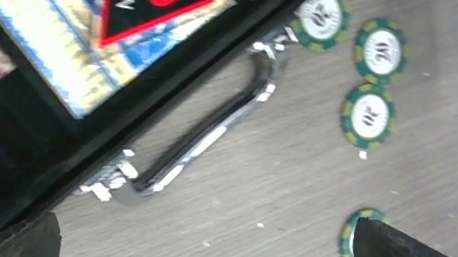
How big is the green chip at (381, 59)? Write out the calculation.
Real size ≈ 3.9 cm
Edges: (381, 18), (381, 84)
Size in the image = 84 - 18 = 66 px
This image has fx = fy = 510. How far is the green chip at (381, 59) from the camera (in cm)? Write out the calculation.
Depth = focal length × real size / size in the image = 510 × 3.9 / 66 = 30.1 cm
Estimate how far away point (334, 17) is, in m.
0.292
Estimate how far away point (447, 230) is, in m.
0.357
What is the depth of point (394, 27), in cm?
31.1
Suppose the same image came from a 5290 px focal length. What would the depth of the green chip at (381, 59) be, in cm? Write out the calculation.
Depth = focal length × real size / size in the image = 5290 × 3.9 / 66 = 312.6 cm
